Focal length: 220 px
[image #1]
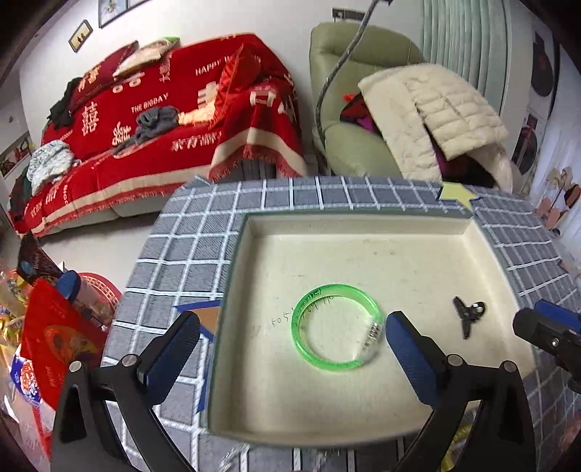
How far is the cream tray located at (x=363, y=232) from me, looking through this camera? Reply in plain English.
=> That's 25.2 centimeters.
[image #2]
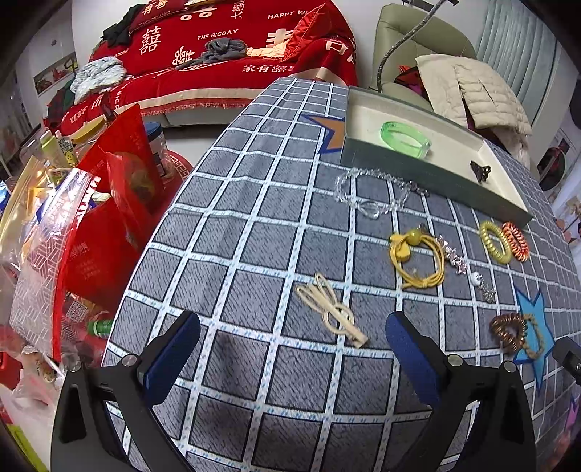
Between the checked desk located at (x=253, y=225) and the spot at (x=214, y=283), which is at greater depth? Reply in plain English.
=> That's the checked desk located at (x=253, y=225).
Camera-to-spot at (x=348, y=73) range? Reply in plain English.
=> About 69.3 centimeters from the camera.
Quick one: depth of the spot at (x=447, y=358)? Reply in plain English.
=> About 6.3 centimeters.
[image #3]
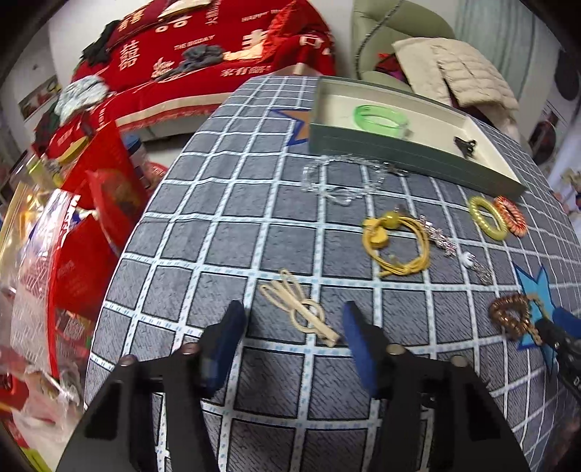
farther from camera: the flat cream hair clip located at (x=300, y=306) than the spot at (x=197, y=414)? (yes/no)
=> Yes.
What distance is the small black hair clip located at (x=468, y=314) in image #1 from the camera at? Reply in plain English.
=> Somewhere near 16.1 centimeters.
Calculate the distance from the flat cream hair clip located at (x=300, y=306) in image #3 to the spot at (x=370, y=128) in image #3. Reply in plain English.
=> roughly 22.7 centimeters
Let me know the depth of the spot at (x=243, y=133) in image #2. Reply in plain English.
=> Around 24.2 centimeters.
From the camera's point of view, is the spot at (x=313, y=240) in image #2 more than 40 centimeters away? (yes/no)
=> No.
